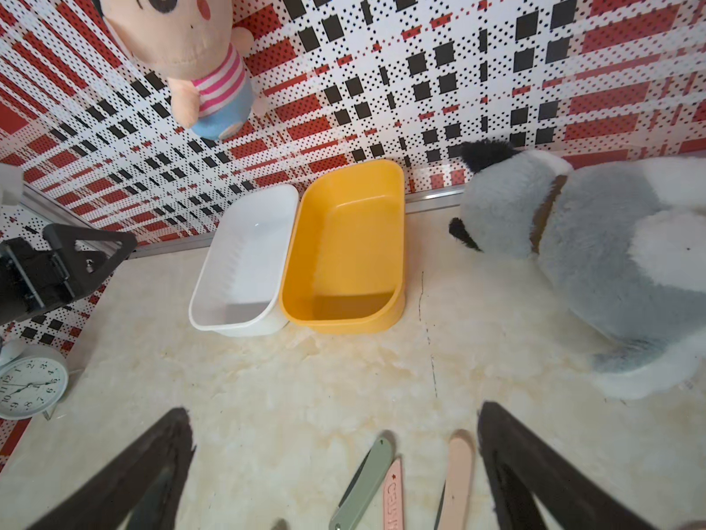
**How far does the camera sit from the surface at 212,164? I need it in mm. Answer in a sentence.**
The surface at 212,164 sits about 496 mm away.

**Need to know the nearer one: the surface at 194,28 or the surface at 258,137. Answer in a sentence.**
The surface at 194,28 is in front.

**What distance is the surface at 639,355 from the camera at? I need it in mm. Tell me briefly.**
Roughly 226 mm from the viewpoint.

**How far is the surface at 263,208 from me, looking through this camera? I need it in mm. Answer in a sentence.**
It's about 543 mm away.

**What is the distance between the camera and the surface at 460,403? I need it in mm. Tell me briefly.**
Roughly 315 mm from the viewpoint.

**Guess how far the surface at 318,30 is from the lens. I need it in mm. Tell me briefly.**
Approximately 326 mm.

